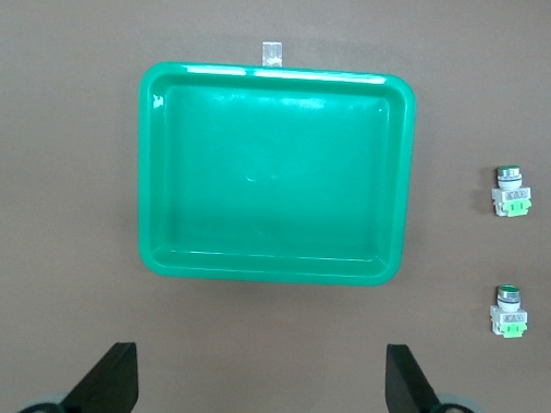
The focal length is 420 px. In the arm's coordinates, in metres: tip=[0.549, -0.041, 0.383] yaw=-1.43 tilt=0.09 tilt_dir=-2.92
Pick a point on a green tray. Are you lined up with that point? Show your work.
Green tray: pixel (276, 168)
Going straight down, the gripper lands at: (279, 190)
Error right in the image: about -0.004 m
Error up in the image: about 0.029 m
Image right, in the arm's axes = (cos(yaw), sin(yaw)) = (cos(-1.43), sin(-1.43)) = (0.140, -0.990)
Image up, in the arm's axes = (-sin(yaw), cos(yaw)) = (0.990, 0.140)
Move = error right * image right + error up * image up = -0.004 * (0.140, -0.990) + 0.029 * (0.990, 0.140) = (0.028, 0.008) m
Goal = tip + move = (0.549, -0.041) + (0.028, 0.008) = (0.577, -0.033) m
Distance to move = sqrt(0.028^2 + 0.008^2) = 0.029 m
Lined up (within 0.02 m)? 0.029 >= 0.02, so no
